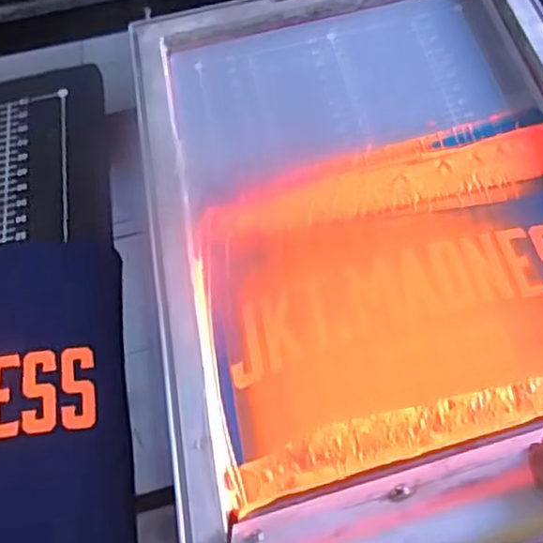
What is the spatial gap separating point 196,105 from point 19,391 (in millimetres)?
328

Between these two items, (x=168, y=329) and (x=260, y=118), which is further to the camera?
(x=260, y=118)

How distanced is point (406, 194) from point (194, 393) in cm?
27.0

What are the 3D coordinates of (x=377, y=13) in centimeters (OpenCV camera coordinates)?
(12.5, -30.7, 74.4)

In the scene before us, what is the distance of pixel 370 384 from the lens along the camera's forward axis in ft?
1.860

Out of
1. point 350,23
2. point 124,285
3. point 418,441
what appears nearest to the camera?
point 418,441

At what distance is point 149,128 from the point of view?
27.43 inches

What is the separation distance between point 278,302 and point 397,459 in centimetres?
17.0

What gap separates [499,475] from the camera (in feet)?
1.478

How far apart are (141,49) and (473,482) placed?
0.566 m

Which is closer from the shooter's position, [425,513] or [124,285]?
[425,513]

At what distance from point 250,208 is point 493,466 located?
0.322m

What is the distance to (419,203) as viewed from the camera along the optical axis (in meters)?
0.632

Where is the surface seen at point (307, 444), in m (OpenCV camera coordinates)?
(0.031, 0.138, 0.553)

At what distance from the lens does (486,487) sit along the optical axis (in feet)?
1.459

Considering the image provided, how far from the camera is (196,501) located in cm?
53.0

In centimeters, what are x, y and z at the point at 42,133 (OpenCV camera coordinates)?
(-24.7, -15.2, 73.9)

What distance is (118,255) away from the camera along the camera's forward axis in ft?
2.232

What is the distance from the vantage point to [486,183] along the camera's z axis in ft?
2.061

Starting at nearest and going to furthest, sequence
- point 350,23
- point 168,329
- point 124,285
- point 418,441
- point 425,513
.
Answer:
1. point 425,513
2. point 418,441
3. point 168,329
4. point 124,285
5. point 350,23

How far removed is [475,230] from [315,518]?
0.293 meters

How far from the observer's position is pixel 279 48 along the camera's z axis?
74.8 centimetres
